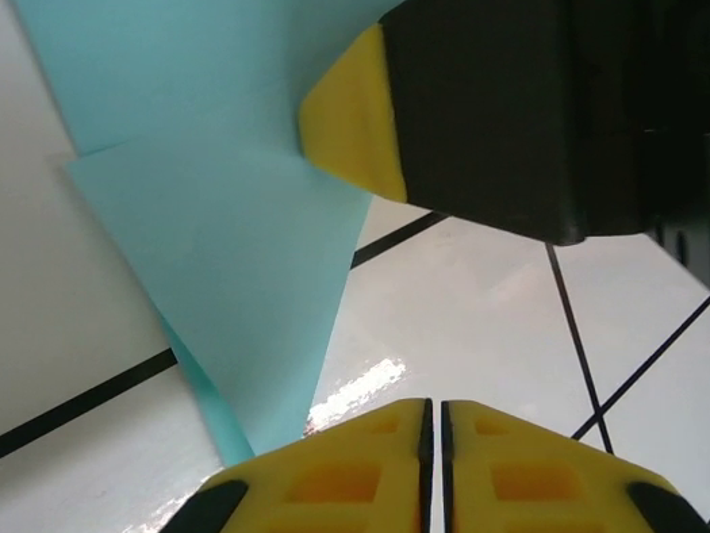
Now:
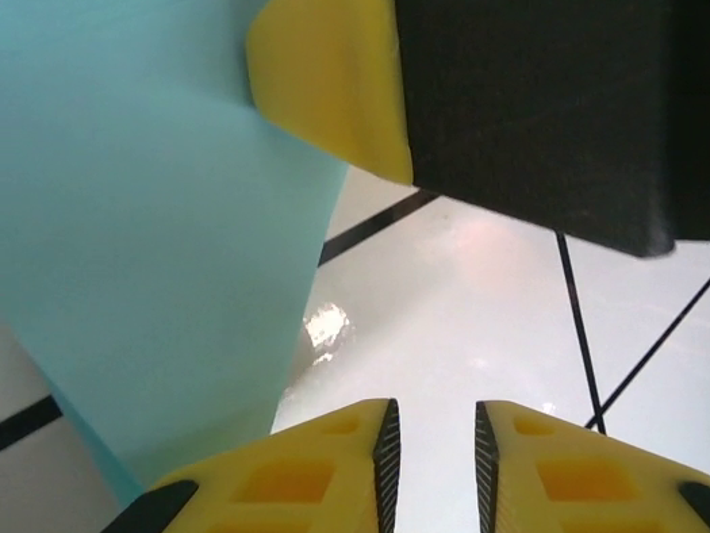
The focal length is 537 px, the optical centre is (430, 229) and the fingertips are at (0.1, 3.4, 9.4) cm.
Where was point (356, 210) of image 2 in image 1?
[379, 229]
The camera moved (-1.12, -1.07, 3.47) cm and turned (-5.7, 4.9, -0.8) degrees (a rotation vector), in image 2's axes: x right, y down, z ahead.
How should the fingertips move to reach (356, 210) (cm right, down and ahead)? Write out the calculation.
Same point in image 1: (379, 229)
Lens distortion: small
Without the rotation = (379, 229) rotated by (5.7, -4.9, 0.8) degrees = (332, 174)
Disparity in y = 174 - 210 = -36 px
Pixels from centre = 174 - 229 = -55 px
Depth = (focal length * move down - pixels from centre * move ahead) / disparity = (537 * (-1.07) - (-55) * 3.47) / (-36) = (-574.59 - (-190.85)) / (-36) = -383.74 / (-36) = 10.7 cm
Right of the camera = (x - centre x) * depth / focal length = (356 - 430) * 10.7 / 537 = -1.5 cm
Down from the camera = (y - centre y) * depth / focal length = (210 - 229) * 10.7 / 537 = -0.4 cm
Offset = (right, down, depth) - fingertips = (-1.5, -0.4, 10.7) - (0.1, 3.4, 9.4) = (-1.6, -3.8, 1.3) cm
Would the fingertips close on that exact spot? no
